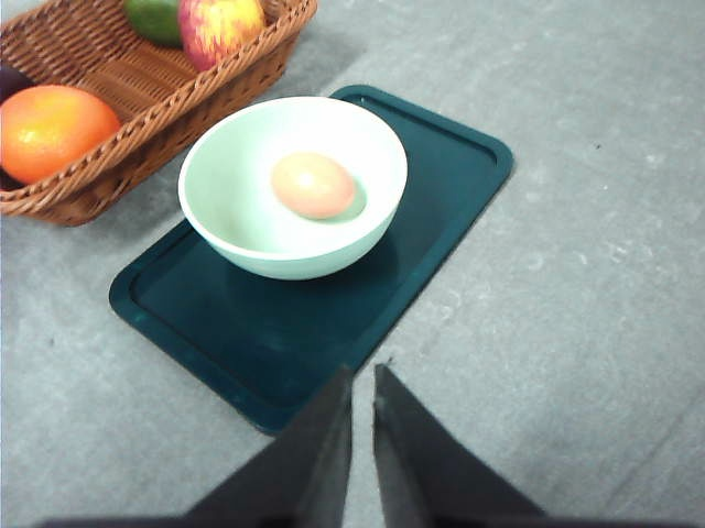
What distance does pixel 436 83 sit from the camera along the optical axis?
0.440m

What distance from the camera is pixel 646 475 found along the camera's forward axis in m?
0.253

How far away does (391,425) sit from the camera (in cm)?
9.3

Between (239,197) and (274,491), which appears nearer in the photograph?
(274,491)

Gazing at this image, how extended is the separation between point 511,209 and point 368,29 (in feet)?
0.839

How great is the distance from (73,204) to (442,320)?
0.251 metres

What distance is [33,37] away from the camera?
41.1cm

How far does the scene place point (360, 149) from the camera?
33.2 cm

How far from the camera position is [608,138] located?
1.291ft

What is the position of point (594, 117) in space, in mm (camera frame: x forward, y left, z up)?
(408, -189, 119)

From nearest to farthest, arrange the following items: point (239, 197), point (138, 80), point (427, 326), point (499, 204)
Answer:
point (427, 326) < point (239, 197) < point (499, 204) < point (138, 80)

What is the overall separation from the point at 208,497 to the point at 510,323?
0.257m

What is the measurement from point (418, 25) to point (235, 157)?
27.1cm

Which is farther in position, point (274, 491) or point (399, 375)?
point (399, 375)

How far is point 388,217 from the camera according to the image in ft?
0.908

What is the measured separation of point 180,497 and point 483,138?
1.028 feet

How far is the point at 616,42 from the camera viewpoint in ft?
1.529

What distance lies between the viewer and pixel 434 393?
0.281m

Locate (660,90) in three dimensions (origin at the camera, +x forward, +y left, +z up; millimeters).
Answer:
(425, -253, 146)

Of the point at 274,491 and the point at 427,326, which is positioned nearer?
the point at 274,491

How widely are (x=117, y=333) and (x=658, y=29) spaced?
0.537m

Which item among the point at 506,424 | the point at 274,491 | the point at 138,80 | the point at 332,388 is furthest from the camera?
the point at 138,80

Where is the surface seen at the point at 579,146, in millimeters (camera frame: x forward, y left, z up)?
(389, -169, 90)
